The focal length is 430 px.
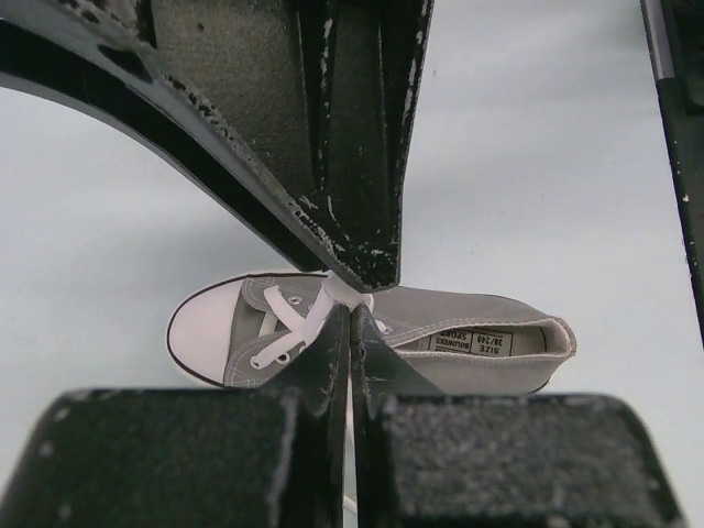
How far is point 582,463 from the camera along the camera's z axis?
0.102 feet

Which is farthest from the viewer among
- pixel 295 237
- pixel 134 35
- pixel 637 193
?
pixel 637 193

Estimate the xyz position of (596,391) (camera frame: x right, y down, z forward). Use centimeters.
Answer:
(15.0, 7.7, 26.4)

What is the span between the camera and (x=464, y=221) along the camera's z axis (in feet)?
1.035

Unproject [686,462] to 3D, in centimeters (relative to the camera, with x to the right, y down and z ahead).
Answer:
(19.0, 11.2, 24.4)

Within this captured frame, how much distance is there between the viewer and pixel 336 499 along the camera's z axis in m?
0.071

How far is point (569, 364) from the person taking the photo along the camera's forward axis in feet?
0.893

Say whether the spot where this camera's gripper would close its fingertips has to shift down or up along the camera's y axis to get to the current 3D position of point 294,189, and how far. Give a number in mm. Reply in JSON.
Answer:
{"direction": "up", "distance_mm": 36}

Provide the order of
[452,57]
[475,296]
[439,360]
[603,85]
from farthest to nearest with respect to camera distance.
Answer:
[452,57] → [603,85] → [475,296] → [439,360]

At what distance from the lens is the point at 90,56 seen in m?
0.078

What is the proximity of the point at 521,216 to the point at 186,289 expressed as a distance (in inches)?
10.37

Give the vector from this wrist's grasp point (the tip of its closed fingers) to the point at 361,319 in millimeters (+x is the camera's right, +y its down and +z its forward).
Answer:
(4, -2, -19)

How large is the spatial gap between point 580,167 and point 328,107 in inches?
10.82

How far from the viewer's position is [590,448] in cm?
3.2

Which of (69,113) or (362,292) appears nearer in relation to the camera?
(362,292)

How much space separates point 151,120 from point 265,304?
0.538 feet

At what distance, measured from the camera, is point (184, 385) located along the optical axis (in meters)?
0.317

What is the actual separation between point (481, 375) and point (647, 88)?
26.2cm

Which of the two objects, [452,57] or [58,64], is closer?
[58,64]

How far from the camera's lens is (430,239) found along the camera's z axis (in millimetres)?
316

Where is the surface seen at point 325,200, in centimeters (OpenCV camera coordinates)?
(-0.8, -1.6, 10.5)

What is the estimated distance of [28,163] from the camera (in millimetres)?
426

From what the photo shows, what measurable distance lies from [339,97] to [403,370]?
0.212ft

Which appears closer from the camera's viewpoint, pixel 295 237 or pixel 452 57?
pixel 295 237

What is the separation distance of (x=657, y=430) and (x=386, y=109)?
0.262m

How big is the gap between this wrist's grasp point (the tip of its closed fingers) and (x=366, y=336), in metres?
0.035

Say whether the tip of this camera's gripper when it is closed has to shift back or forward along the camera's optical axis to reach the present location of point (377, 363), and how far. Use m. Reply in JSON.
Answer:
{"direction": "back", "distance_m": 0.055}
